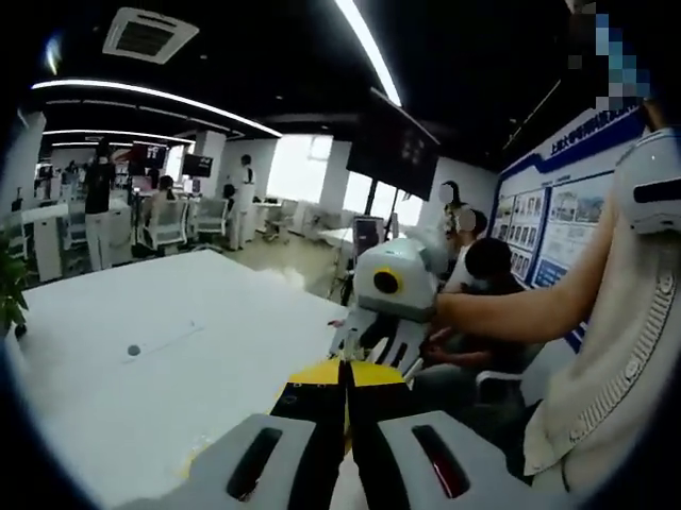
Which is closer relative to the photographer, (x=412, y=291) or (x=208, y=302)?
(x=412, y=291)

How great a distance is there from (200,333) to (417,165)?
110.0 centimetres

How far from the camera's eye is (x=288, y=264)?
3536mm

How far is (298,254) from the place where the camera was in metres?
4.118

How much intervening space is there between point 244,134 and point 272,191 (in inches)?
79.80

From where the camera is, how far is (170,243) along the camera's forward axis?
6.825 feet

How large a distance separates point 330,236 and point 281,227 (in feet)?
8.906

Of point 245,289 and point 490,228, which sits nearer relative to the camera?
point 245,289

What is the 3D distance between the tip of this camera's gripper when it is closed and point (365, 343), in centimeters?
10.0

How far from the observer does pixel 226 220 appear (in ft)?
10.352

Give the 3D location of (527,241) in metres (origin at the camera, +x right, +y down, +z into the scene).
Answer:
(2.198, -0.173, 2.060)

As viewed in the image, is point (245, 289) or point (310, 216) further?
point (310, 216)

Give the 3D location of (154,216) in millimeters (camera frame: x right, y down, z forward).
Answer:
(-2077, -435, 1783)

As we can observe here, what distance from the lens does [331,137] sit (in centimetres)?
493.9

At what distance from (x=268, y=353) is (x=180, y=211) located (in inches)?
97.62

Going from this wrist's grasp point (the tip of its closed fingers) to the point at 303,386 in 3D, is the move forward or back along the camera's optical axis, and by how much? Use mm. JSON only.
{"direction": "back", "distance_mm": 44}

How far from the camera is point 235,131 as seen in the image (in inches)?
197.33

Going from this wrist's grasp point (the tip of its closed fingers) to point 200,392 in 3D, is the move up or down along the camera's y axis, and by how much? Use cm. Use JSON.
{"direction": "down", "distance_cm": 23.1}

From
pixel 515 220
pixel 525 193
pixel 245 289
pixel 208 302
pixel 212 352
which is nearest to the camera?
pixel 212 352

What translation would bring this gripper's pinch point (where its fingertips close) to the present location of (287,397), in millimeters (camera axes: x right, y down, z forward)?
(-19, 3, -53)

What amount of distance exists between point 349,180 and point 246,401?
503.9cm

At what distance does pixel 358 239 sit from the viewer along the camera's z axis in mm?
959

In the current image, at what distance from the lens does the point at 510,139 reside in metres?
2.447

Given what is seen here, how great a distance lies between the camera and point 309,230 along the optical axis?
515.1 centimetres

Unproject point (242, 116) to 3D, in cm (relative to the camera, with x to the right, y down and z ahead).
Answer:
(-216.5, -294.4, 371.9)

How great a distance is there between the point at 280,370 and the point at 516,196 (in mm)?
3680

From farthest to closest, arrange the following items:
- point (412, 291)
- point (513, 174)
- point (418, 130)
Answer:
point (513, 174)
point (418, 130)
point (412, 291)
